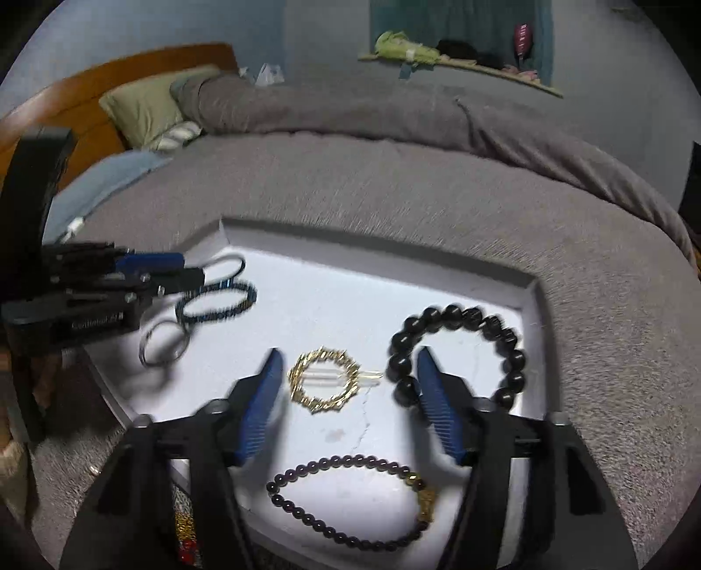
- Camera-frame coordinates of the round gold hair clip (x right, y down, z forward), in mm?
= (-14, 40, 159)
